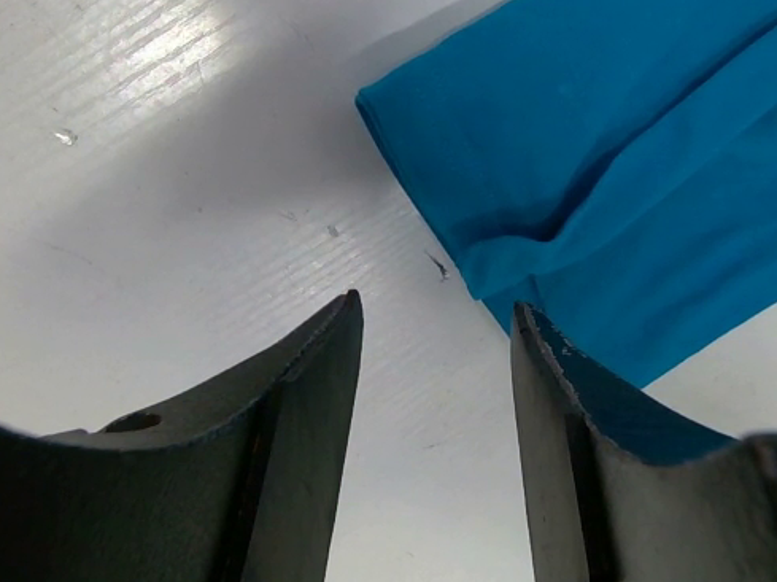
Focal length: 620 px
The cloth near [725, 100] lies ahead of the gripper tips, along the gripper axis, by 9.2 centimeters.
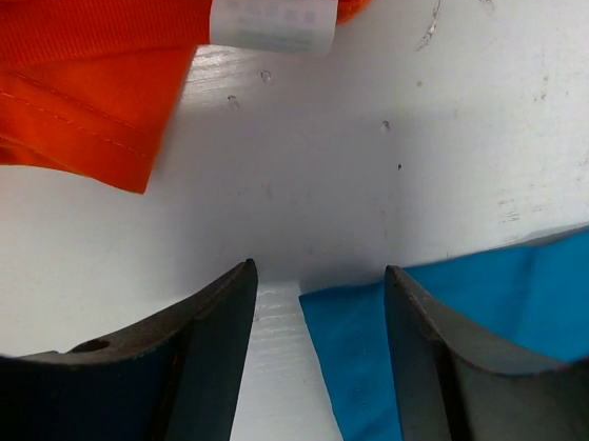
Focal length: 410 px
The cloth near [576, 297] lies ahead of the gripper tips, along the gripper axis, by 0.9 centimeters.
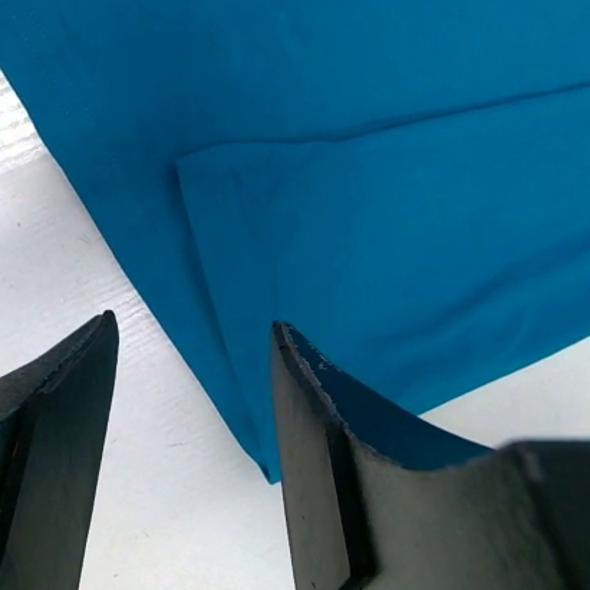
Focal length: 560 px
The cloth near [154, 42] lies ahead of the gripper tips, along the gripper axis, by 12.2 centimeters.
